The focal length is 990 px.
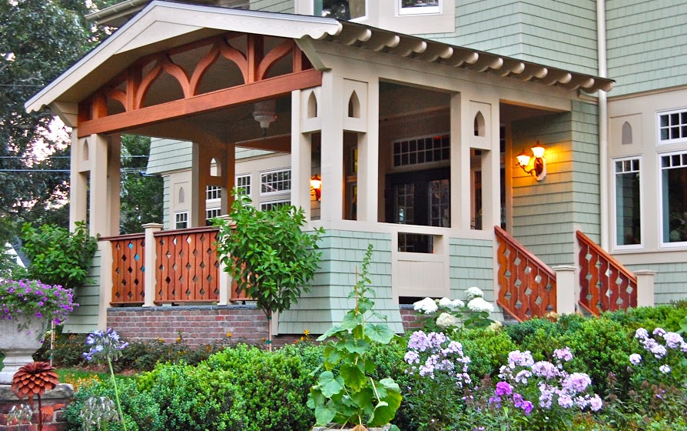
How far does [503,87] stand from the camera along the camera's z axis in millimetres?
13271

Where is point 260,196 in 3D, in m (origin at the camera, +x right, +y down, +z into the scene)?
(-1.61, -0.36, 19.21)

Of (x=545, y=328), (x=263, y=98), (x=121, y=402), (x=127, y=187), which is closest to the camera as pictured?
(x=121, y=402)

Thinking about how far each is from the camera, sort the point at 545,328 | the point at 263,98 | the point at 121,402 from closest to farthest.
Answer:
the point at 121,402
the point at 545,328
the point at 263,98

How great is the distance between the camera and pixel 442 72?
41.4ft

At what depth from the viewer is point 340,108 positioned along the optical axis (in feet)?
37.9

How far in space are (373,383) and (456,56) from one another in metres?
6.29

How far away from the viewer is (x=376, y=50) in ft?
38.8

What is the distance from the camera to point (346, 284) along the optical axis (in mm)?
11599

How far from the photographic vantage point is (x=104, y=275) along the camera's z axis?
14.3 meters

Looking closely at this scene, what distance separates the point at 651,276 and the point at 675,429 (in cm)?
552

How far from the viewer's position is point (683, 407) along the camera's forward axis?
324 inches

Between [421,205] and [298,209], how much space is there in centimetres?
524

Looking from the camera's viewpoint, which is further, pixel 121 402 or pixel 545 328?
pixel 545 328

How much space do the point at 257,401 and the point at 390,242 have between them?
4953 mm

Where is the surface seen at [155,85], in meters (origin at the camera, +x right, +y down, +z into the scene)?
(-2.84, -1.97, 15.00)

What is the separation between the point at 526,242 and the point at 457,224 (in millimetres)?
2433

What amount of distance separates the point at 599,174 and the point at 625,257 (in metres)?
1.27

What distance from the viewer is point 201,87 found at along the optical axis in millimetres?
15396

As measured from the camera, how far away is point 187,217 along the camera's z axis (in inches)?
827

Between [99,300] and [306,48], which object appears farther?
[99,300]

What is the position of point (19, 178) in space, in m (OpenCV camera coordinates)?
(-8.33, -0.94, 25.59)

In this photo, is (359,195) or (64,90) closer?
(359,195)
